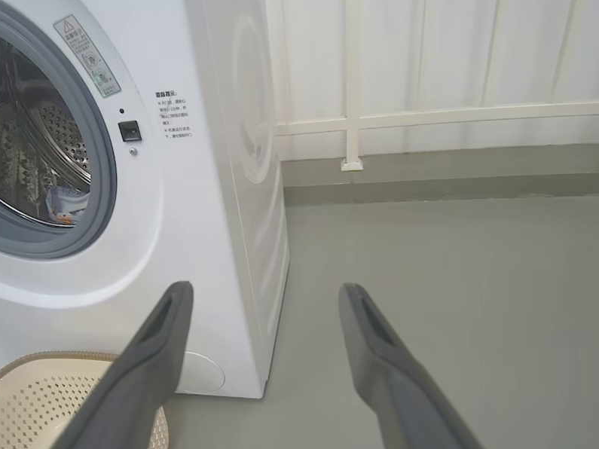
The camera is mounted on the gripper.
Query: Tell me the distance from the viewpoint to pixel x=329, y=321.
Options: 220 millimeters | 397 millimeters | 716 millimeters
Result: 716 millimeters
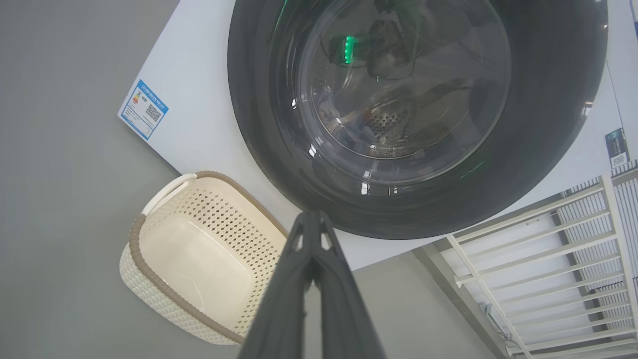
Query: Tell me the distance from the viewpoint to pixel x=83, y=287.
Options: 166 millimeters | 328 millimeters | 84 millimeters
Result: 328 millimeters
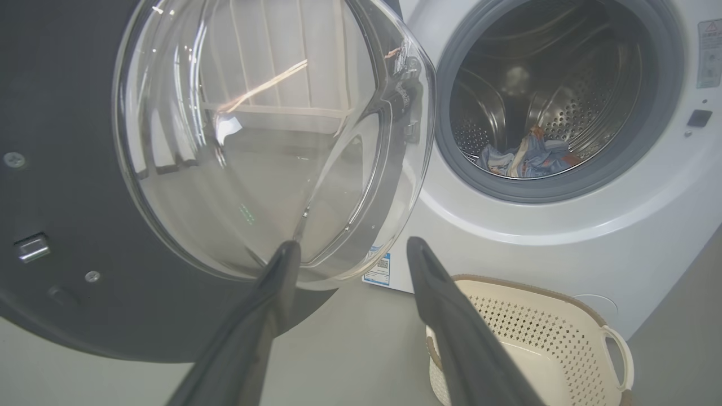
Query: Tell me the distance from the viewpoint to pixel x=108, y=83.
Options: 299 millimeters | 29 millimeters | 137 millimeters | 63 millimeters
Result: 137 millimeters
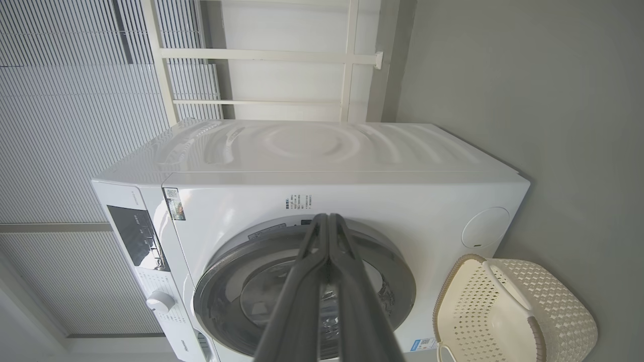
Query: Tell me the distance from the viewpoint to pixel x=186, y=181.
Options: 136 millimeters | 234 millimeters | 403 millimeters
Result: 403 millimeters
